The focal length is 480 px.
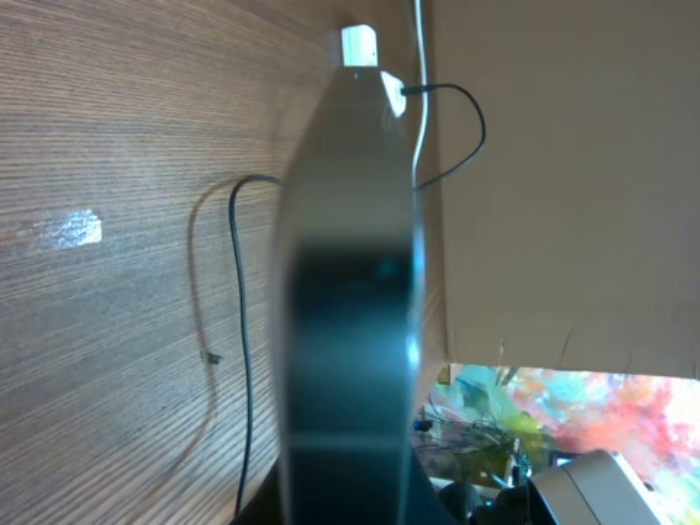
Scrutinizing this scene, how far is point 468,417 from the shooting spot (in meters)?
2.493

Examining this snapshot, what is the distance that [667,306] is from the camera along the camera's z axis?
803 millimetres

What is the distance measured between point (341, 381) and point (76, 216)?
9.53 inches

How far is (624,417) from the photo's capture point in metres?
2.162

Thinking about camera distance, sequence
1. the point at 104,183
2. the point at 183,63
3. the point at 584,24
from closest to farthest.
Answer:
the point at 104,183, the point at 183,63, the point at 584,24

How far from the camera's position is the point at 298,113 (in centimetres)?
44.5

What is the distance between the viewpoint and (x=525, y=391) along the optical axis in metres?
2.342

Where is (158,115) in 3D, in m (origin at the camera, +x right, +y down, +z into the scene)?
(-0.120, -0.092, 0.295)

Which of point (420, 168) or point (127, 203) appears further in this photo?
point (420, 168)

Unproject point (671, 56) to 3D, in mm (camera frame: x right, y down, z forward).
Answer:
(499, -321, 724)

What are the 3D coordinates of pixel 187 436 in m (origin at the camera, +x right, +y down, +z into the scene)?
(-0.110, 0.118, 0.320)

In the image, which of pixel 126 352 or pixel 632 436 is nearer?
pixel 126 352

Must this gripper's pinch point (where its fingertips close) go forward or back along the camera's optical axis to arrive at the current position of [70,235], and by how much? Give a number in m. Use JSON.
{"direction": "forward", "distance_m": 0.149}

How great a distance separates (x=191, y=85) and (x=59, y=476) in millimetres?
247

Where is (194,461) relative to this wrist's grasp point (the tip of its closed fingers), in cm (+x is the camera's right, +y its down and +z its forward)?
(-10.7, 10.4, 23.0)

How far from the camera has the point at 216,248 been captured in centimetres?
34.5

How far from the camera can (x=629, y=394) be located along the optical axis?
7.006ft

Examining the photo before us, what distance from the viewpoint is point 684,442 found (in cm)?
207.2

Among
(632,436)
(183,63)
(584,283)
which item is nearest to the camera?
(183,63)

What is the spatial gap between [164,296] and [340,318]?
27.6 cm

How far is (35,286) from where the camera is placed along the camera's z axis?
8.98 inches

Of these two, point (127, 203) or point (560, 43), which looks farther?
point (560, 43)

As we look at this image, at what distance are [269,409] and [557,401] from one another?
2.233 metres

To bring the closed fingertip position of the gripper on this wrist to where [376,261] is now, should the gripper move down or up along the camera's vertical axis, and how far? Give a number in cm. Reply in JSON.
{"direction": "up", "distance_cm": 3.4}

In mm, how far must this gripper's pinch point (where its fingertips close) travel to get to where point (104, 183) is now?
229

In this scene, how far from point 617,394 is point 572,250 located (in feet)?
5.507

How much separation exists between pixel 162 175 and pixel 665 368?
2.929 feet
